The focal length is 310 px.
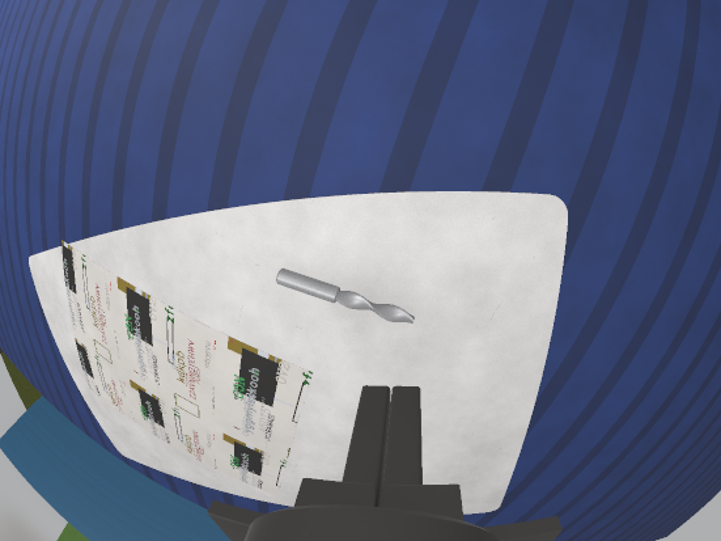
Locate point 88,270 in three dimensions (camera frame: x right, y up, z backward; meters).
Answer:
(-0.264, 0.006, -0.225)

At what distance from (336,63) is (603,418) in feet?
1.10

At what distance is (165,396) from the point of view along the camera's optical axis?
0.849ft

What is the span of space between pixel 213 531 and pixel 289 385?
0.60 m

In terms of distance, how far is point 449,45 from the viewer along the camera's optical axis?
135mm

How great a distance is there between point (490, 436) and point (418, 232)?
0.576ft

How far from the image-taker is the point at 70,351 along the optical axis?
28.1 cm

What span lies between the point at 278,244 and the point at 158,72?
0.16 m

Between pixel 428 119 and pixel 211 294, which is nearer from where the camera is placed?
pixel 428 119

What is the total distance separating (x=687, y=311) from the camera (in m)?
0.15

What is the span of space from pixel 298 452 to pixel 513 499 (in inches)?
9.23

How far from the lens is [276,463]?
263 mm

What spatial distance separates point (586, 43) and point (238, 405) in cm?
36.3

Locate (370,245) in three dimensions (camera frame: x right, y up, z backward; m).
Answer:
(0.006, 0.014, -0.177)

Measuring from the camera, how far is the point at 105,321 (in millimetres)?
242

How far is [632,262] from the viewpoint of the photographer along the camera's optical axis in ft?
0.50

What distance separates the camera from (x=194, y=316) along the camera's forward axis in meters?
0.22

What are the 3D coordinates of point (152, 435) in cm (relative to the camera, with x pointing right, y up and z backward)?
(-26.9, -19.5, -29.7)

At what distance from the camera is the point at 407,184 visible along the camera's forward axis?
0.17 meters
